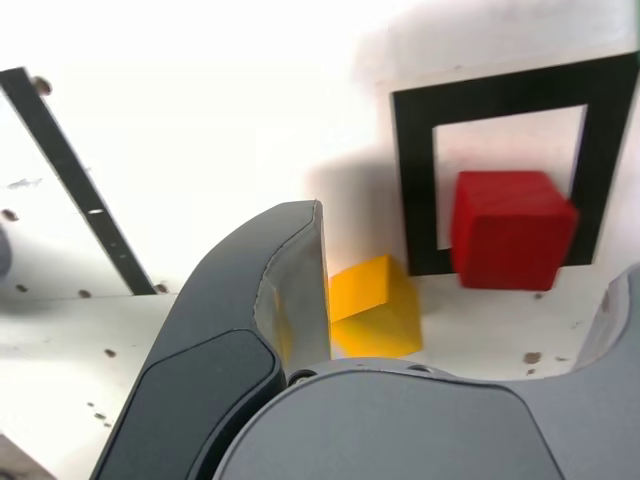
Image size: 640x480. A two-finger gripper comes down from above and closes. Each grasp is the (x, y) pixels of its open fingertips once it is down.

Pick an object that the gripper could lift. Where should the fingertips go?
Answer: [[416, 221], [574, 237]]

